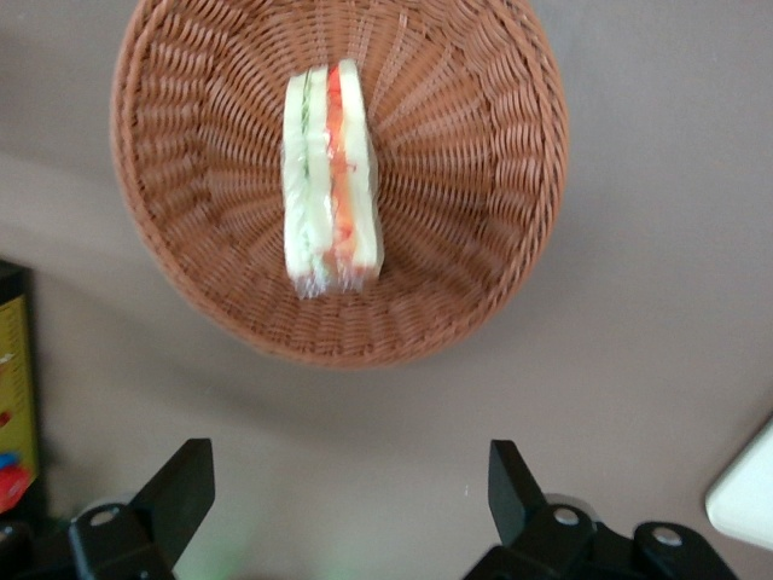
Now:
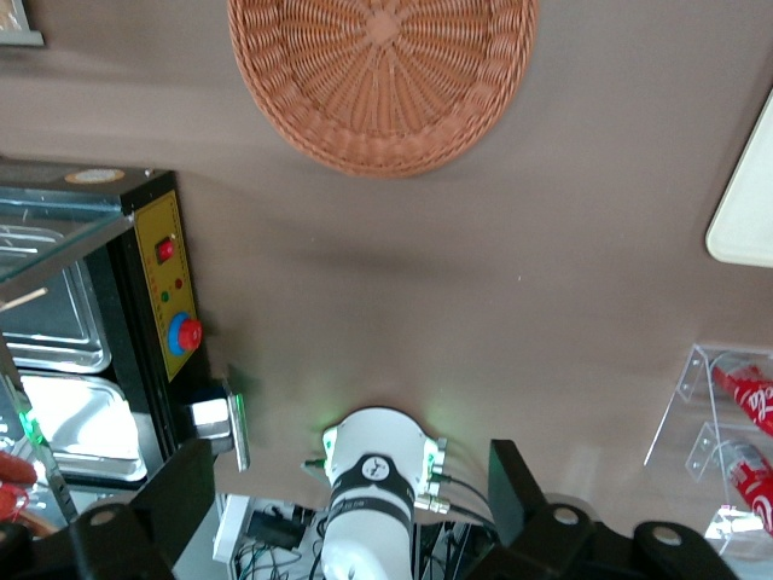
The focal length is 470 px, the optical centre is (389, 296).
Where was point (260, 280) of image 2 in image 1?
[131, 421]
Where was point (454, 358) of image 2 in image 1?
[368, 557]
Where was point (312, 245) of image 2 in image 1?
[205, 398]
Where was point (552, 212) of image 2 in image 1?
[524, 430]
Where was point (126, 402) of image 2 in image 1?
out of view
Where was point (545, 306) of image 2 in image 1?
[492, 528]
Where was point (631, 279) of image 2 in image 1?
[605, 523]
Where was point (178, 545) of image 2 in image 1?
on the gripper
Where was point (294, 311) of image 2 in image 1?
hidden
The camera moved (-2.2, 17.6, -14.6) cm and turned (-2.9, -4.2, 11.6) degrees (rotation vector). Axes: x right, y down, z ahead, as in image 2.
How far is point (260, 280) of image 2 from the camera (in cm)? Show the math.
Match in image 1: (131, 421)
Lens distortion: small
With the camera's turn undone = (131, 421) rotated by (2.9, 4.2, -11.6) degrees = (203, 436)
Parallax in y = 436 - 280 = 156 px
Pixels from centre = 436 - 296 = 140 px
Depth = (focal length · move down - pixels from centre · move ahead) / parallax = (470 · 17.6 - 140 · (-14.6)) / 156 = (8272 - (-2044)) / 156 = 10316 / 156 = 66.1 cm
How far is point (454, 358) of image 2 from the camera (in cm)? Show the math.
Match in image 1: (368, 557)
Lens distortion: small
With the camera's turn undone = (368, 557) rotated by (2.9, 4.2, -11.6) degrees = (452, 523)
Parallax in y = 523 - 358 = 165 px
Pixels from centre = 523 - 296 = 227 px
Depth = (focal length · move down - pixels from centre · move ahead) / parallax = (470 · 17.6 - 227 · (-14.6)) / 165 = (8272 - (-3314.2)) / 165 = 11586.2 / 165 = 70.2 cm
